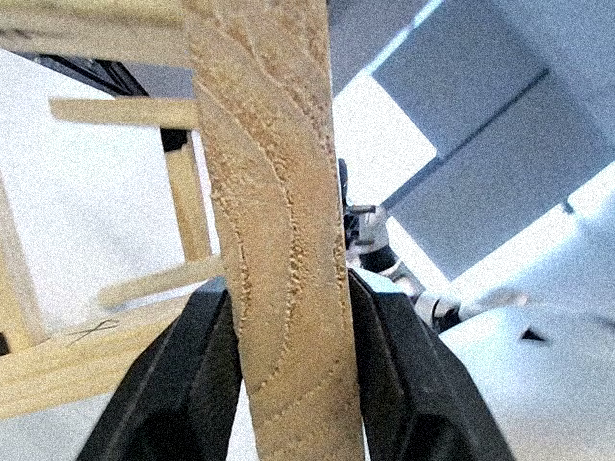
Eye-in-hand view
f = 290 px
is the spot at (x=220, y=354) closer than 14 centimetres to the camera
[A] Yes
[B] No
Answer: A
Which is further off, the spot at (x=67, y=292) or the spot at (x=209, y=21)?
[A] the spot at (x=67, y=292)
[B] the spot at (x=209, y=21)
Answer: A
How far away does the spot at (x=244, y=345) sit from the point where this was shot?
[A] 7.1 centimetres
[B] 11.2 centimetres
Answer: A
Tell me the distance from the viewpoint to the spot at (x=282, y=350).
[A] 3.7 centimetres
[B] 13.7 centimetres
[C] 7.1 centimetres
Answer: C
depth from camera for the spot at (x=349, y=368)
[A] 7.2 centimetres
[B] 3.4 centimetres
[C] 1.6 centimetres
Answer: A
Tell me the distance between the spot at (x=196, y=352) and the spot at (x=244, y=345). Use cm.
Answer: 1.5 centimetres.
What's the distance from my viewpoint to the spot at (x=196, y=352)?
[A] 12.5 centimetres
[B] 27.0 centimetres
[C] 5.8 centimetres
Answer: C
